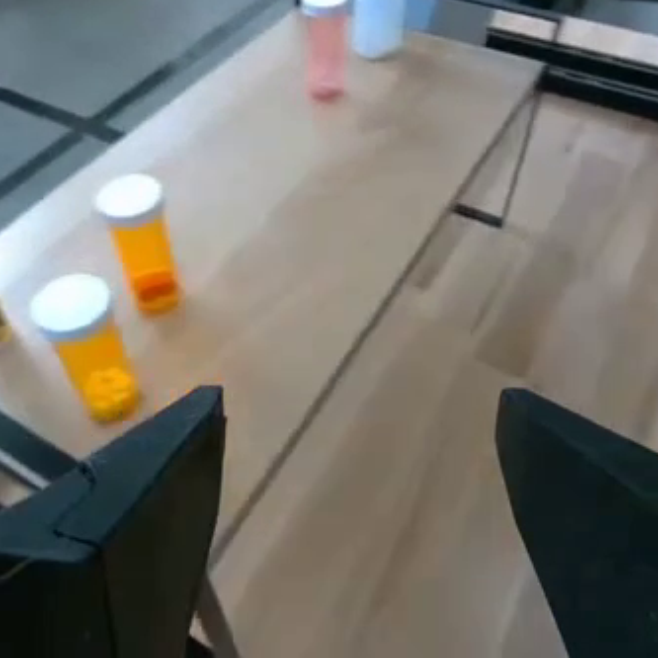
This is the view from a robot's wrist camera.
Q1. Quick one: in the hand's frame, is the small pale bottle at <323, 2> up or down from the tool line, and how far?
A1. up 9.6 cm

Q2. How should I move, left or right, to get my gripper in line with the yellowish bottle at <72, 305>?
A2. left

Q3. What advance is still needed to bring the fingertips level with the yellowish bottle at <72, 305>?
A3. about 11.0 cm

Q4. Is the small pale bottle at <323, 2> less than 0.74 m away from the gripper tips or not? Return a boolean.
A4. true

